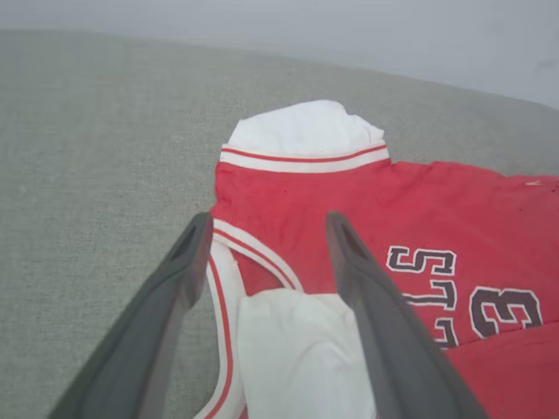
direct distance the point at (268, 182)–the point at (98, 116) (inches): 7.0
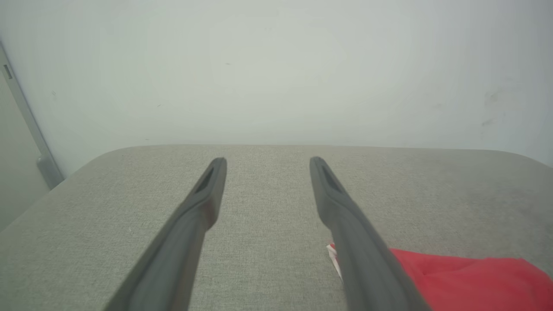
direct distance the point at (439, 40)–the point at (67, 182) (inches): 36.4
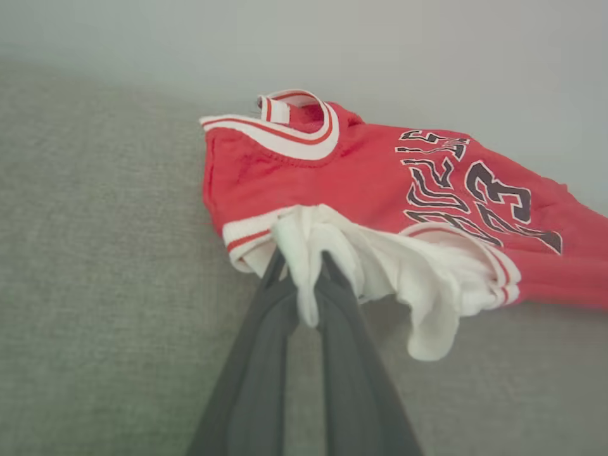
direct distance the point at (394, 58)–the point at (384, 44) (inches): 0.9
